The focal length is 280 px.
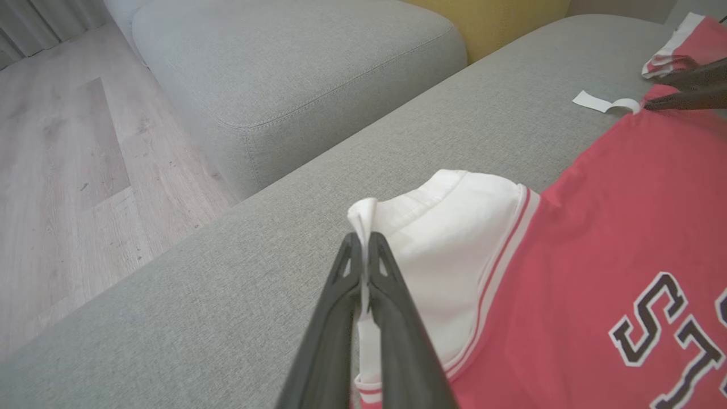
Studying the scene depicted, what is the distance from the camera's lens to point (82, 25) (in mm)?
2242

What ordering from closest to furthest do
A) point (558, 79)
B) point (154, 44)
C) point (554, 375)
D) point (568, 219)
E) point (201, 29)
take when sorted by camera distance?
point (554, 375), point (568, 219), point (558, 79), point (201, 29), point (154, 44)

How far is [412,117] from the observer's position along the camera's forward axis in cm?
33.4

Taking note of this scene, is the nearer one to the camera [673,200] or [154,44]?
[673,200]

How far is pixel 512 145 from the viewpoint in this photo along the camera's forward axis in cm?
26.2

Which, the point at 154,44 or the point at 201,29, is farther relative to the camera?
the point at 154,44

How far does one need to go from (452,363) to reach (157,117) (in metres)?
1.448

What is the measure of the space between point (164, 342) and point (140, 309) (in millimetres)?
50

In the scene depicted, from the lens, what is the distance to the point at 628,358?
150 millimetres

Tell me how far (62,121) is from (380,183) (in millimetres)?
1834

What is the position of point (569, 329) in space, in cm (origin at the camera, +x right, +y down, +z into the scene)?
(12.3, 6.7, 16.1)

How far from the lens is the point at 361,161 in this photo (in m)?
0.293

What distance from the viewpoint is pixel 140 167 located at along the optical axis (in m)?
0.954

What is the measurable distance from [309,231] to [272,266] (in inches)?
1.63

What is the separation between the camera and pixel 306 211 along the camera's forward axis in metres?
0.257

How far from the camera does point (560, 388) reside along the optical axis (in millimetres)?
144

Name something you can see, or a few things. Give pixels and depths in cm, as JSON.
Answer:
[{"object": "grey cushion", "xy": [284, 62], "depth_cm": 48.6}, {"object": "yellow cushion", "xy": [494, 17], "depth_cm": 57.3}]

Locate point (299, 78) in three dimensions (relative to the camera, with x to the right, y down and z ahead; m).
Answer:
(-0.108, -0.234, 0.464)
